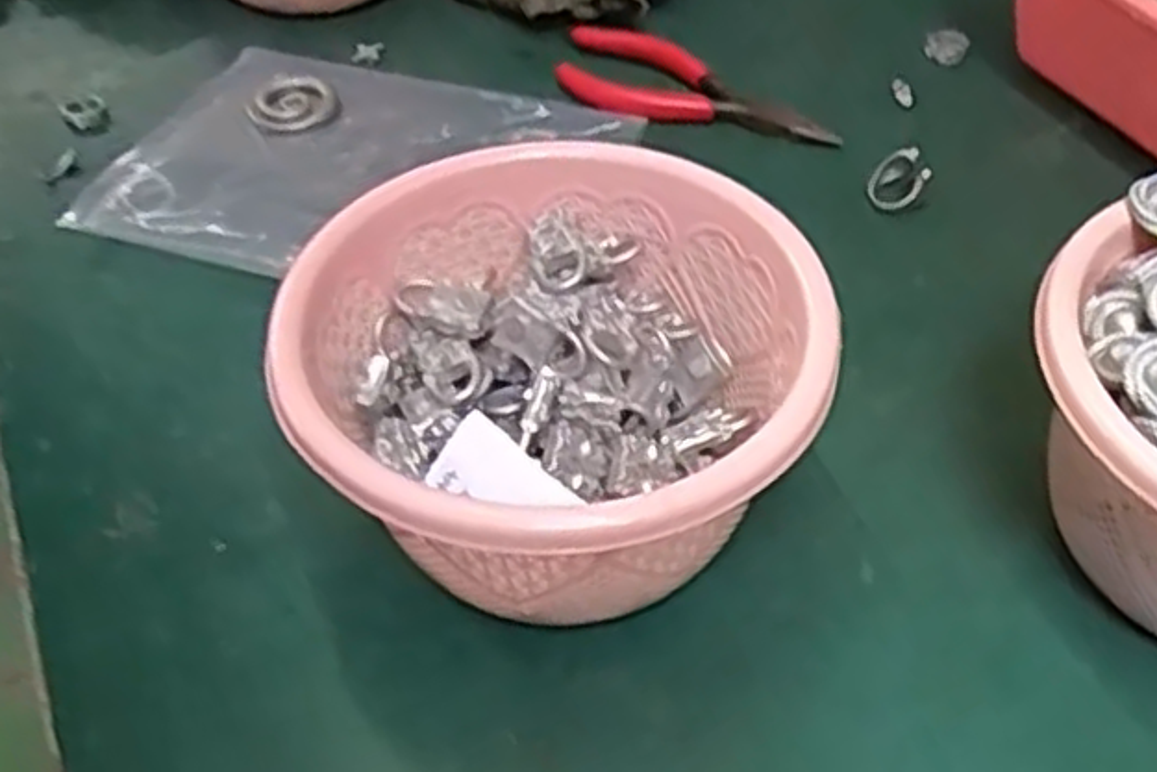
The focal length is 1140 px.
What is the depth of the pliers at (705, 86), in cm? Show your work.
Edges: (555, 77), (840, 137)
Actual size across the view ~ 13.3 cm
Apparent size = sqrt((840 - 555)**2 + (137 - 77)**2) = 291 px
Distance from the camera = focal length * actual size / apparent size = 1140 * 13.3 / 291 = 52.1 cm
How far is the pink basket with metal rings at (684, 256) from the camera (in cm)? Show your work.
Edges: (264, 385), (838, 385)
Actual size across the view ~ 17.0 cm
Apparent size = 838 - 264 = 574 px
Distance from the camera = focal length * actual size / apparent size = 1140 * 17.0 / 574 = 33.8 cm
